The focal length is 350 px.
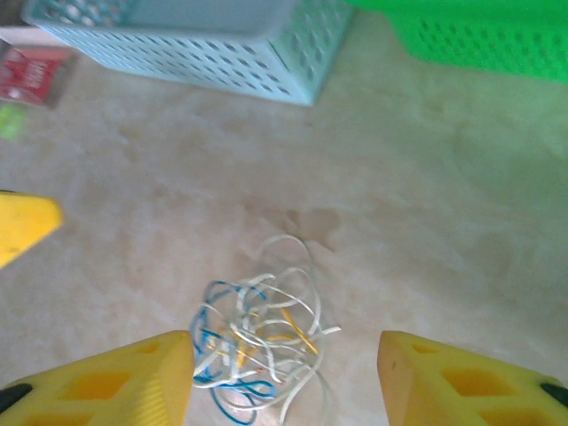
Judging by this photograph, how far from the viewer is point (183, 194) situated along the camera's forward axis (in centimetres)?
29.3

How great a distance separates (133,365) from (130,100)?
1.137ft

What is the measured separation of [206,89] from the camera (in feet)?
1.028

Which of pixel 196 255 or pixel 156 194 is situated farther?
pixel 156 194

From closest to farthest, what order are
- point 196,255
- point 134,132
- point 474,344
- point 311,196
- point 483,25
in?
point 483,25, point 474,344, point 311,196, point 196,255, point 134,132

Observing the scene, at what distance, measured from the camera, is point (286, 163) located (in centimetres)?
25.8

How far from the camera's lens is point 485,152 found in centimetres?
20.2

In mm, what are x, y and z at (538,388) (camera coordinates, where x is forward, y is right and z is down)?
(62, 46, 31)

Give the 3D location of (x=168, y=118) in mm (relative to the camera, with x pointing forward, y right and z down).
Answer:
(325, -108, -92)

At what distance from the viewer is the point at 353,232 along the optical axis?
0.732 feet

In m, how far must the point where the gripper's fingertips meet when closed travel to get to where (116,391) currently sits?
0.042

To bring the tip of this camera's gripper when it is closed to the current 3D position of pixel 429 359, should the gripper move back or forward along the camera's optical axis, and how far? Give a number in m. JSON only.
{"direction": "back", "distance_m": 0.020}

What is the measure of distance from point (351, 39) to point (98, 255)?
283mm

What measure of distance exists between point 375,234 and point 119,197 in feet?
0.785

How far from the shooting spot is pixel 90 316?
30.2cm

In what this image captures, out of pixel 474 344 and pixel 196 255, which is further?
pixel 196 255

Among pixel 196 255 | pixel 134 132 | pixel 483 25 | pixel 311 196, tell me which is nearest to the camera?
pixel 483 25

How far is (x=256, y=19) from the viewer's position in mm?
305

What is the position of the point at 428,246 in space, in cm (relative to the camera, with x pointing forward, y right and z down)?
(20.2, 8.4, 1.7)

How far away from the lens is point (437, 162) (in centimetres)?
21.2

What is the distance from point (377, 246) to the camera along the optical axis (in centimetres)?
21.4

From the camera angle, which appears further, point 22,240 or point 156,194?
point 156,194

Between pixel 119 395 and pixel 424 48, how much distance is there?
22.5 cm

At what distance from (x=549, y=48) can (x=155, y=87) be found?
0.315 meters

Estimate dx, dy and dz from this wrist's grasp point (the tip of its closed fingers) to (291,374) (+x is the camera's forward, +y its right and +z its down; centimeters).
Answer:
(12.3, 0.4, 6.3)

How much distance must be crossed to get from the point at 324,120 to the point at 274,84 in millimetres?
43

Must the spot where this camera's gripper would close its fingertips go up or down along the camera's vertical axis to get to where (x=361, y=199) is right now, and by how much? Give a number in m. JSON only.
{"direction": "up", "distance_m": 0.047}
